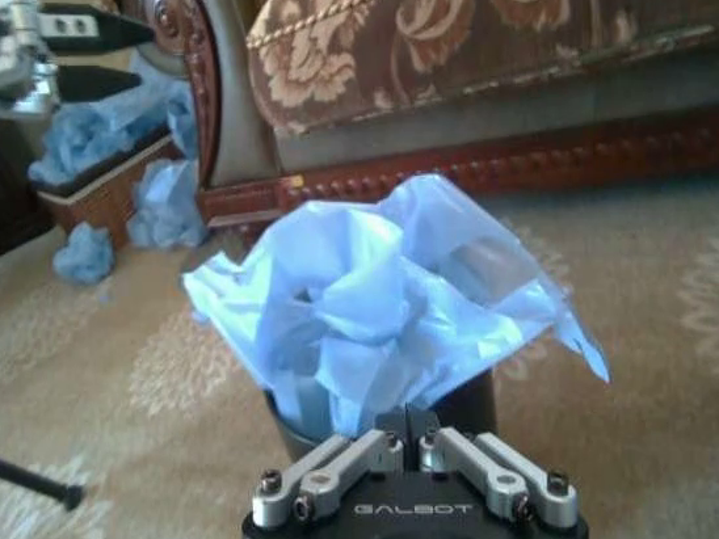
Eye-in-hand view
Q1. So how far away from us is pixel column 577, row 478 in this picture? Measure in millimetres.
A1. Somewhere near 523 mm.

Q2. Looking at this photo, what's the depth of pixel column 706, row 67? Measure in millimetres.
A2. Pixel column 706, row 67 sits about 680 mm away.

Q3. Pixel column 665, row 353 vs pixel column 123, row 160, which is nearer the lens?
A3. The closer one is pixel column 665, row 353.

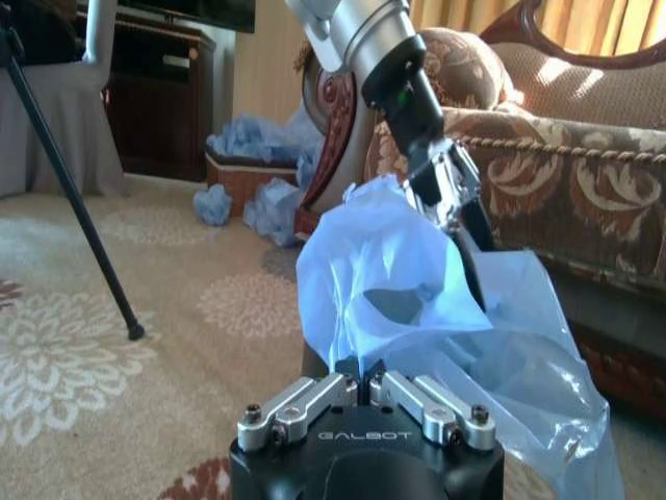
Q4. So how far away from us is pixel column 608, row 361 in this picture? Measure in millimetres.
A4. Somewhere near 690 mm.

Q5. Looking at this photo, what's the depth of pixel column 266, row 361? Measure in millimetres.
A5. Pixel column 266, row 361 sits about 762 mm away.

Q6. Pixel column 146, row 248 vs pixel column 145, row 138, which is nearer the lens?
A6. The closer one is pixel column 146, row 248.

